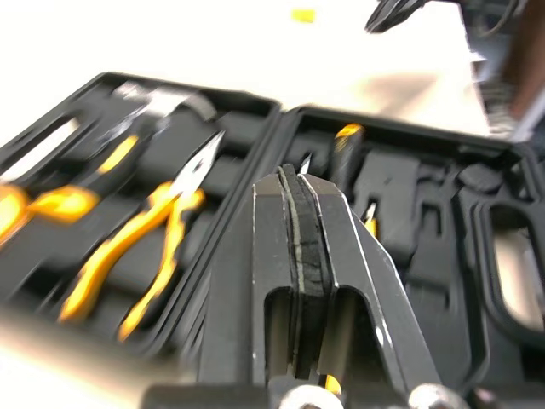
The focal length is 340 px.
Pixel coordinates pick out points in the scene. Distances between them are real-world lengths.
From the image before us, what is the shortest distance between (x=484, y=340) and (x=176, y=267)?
0.561 ft

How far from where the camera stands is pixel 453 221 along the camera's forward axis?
0.770 feet

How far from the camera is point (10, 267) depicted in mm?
199

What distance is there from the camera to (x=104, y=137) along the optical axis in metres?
0.273

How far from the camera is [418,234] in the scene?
221 millimetres

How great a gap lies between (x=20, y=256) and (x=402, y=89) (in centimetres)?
41.0

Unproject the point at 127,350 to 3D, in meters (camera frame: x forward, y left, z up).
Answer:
(0.171, 0.075, -0.076)

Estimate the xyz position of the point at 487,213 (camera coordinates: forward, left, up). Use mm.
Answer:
(216, -140, -7)

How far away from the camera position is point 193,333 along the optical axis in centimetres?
17.2

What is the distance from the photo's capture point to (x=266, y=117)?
29.6 cm

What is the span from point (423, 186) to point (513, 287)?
9.0 cm

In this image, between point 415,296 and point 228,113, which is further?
point 228,113

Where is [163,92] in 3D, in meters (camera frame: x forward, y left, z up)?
(0.321, 0.106, 0.107)

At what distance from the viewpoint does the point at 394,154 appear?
28.3 cm

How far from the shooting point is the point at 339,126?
0.286 metres

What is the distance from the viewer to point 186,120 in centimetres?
28.9

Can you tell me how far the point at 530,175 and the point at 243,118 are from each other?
226mm

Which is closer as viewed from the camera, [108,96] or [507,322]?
[507,322]

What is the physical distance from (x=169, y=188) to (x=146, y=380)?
0.121 metres

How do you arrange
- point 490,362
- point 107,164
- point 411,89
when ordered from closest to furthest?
point 490,362
point 107,164
point 411,89

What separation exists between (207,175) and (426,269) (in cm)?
16.1

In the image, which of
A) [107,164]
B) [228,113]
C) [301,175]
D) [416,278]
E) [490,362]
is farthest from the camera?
[228,113]
